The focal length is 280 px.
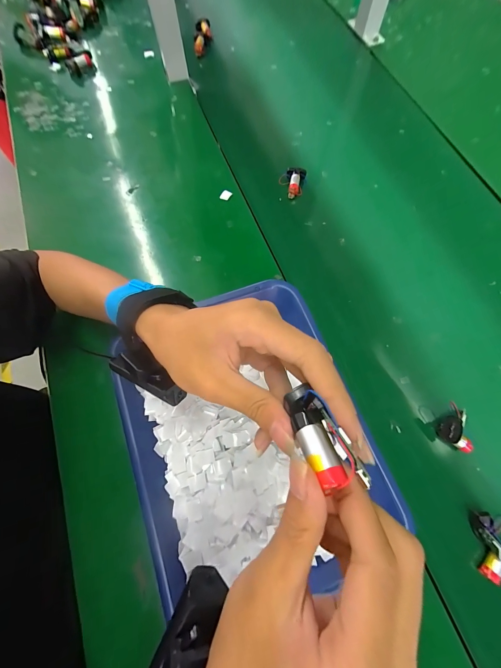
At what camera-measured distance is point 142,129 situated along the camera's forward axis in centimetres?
50.9

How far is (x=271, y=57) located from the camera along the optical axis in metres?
0.62

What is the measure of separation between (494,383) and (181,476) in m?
0.42

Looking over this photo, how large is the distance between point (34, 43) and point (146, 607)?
0.97 metres

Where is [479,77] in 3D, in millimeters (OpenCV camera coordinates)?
(473, -531, 569)

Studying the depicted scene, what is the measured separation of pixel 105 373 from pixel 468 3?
109.3 cm

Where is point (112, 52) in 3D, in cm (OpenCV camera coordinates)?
(-29.2, -59.4, 58.0)

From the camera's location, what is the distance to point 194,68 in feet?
1.88

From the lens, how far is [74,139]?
49.6 cm

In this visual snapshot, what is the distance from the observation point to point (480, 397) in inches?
14.59

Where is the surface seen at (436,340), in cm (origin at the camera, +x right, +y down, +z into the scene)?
(26.5, 0.9, 39.3)

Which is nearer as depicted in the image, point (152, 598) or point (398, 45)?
point (152, 598)

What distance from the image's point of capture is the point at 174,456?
313 mm

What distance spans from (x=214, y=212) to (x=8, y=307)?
0.31 m

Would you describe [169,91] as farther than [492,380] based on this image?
Yes

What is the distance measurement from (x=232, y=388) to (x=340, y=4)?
1088 millimetres

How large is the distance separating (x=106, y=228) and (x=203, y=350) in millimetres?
371

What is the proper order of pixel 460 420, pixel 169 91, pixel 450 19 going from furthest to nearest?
pixel 450 19 > pixel 169 91 > pixel 460 420

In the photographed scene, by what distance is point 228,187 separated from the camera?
0.47 meters

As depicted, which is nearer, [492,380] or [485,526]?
[485,526]

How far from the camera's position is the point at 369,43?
1.993ft

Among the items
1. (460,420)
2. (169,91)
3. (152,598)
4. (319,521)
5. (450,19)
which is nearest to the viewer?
(319,521)

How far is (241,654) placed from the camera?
0.389ft
